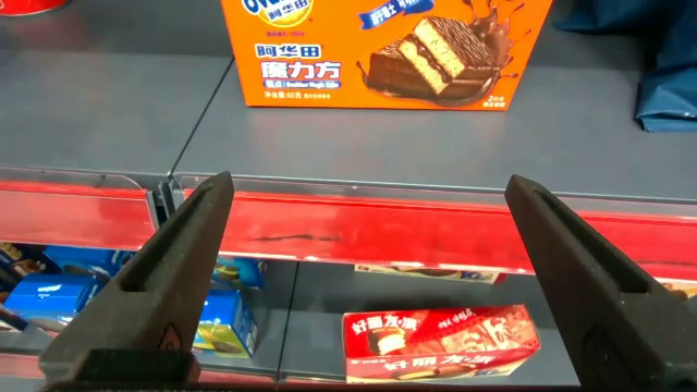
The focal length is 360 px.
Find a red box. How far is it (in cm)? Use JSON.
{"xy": [442, 340], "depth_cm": 43.6}
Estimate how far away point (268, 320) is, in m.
0.550
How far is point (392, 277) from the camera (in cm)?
59.5
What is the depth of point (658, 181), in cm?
19.7
